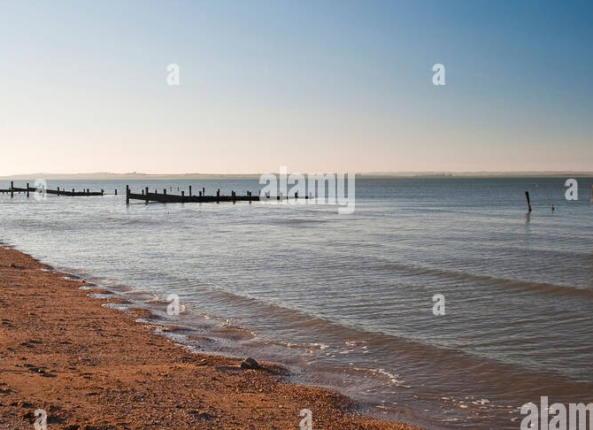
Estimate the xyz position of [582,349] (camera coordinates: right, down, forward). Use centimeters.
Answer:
(630, 296, 1176)

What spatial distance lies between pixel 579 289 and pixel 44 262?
21.5m

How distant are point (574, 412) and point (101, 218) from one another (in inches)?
2078

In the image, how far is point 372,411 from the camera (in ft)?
27.4

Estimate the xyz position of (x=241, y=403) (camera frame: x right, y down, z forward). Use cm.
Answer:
(-84, 289, 822)

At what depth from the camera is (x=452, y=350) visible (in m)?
11.6

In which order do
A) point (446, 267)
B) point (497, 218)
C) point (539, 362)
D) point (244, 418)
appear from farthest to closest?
point (497, 218), point (446, 267), point (539, 362), point (244, 418)

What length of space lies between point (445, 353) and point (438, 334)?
4.60 ft

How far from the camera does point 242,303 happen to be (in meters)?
16.5

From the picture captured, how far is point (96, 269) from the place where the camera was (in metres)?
22.9

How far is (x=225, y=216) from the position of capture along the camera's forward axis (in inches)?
2409

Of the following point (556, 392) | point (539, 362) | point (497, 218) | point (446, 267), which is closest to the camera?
point (556, 392)

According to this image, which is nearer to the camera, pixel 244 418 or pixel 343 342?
pixel 244 418

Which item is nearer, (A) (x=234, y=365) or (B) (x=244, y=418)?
(B) (x=244, y=418)

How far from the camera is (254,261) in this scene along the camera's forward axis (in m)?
25.4

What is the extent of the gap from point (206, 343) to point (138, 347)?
1.61 m

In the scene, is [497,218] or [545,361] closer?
[545,361]

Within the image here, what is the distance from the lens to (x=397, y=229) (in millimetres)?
43610

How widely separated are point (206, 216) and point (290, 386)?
52.5 m

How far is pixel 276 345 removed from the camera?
12.2 m

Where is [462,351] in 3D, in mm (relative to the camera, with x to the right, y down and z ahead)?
(3575, 2959, 11568)

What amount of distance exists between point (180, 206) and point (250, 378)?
236ft

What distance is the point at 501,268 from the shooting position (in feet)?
75.9
